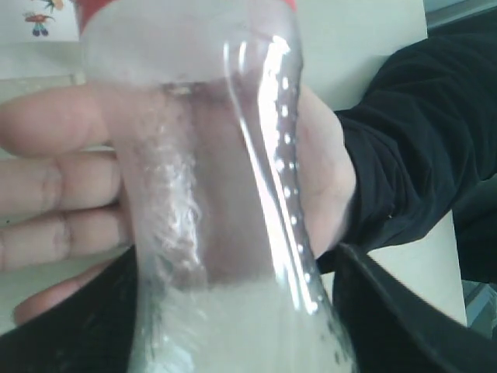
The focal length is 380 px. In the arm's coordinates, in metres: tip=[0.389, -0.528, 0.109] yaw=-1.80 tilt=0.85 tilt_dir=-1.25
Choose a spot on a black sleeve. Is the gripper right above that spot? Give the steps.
Black sleeve: at (404, 183)
Going straight down, the gripper lands at: (92, 235)
Gap right in the picture ≈ 0.161 m
Gap up in the picture ≈ 0.029 m
Picture right, in the arm's axes = (cos(yaw), sin(yaw)) = (cos(-1.80), sin(-1.80)) = (-0.227, -0.974)
Picture up, in the arm's axes = (-sin(yaw), cos(yaw)) = (0.974, -0.227)
Move = gap right × picture right + gap up × picture up = 0.161 × (-0.227, -0.974) + 0.029 × (0.974, -0.227) = (-0.008, -0.163) m
Goal = tip + move = (0.389, -0.528) + (-0.008, -0.163) = (0.381, -0.691) m
Distance to move = √((-0.008)² + (-0.163)²) = 0.163 m
Lined up (within 0.02 m)? 0.163 ≥ 0.02, so no
